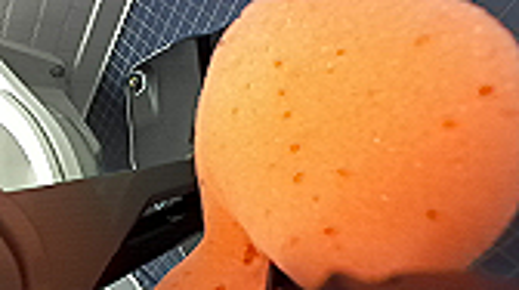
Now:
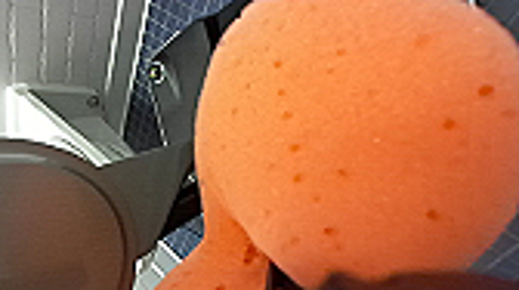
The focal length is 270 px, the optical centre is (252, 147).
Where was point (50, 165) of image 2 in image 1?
out of view
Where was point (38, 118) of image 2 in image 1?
out of view
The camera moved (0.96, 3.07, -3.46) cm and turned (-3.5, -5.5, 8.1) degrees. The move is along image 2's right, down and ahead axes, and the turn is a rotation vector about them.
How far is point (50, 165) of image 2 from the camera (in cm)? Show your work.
Same point in image 1: out of view, so can't triangulate
Depth by eye ≈ 14.9 cm
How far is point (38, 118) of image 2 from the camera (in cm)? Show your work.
Same point in image 1: out of view, so can't triangulate
Depth by eye ≈ 84.0 cm
